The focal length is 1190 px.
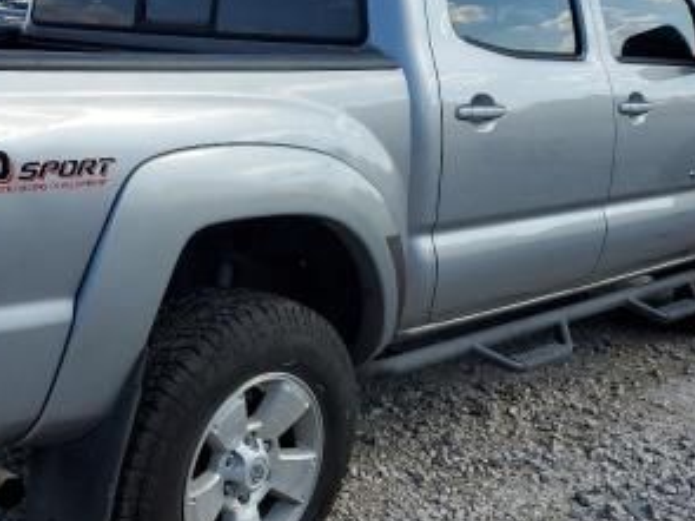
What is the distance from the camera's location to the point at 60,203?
2.53 meters

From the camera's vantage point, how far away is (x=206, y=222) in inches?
112

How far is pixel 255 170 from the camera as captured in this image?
9.75 feet

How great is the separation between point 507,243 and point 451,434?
85 cm

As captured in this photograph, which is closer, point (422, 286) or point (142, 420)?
point (142, 420)

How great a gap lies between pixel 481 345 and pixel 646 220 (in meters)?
1.03

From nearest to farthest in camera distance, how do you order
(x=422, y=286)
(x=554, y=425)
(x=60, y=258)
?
(x=60, y=258) → (x=422, y=286) → (x=554, y=425)

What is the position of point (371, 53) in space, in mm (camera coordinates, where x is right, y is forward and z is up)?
(67, 3508, 610)

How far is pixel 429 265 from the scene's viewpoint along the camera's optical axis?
3.67 meters

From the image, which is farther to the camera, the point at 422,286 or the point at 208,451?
the point at 422,286

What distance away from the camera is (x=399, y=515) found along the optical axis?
3.78 m

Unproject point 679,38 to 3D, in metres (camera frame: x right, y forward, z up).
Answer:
(1.29, 4.84, 0.87)

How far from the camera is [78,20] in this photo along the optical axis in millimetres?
4408

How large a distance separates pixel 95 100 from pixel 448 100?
4.29 ft

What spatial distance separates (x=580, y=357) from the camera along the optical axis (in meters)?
5.48

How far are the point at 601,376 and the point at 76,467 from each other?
295 centimetres

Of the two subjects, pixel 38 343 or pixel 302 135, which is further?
pixel 302 135

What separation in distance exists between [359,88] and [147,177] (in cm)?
84

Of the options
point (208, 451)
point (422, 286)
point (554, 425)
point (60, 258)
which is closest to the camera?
point (60, 258)

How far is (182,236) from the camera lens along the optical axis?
281 cm

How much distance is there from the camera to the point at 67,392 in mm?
2670

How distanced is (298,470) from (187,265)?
640 mm

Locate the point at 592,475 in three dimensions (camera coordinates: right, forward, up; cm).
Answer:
(82, 419, -72)
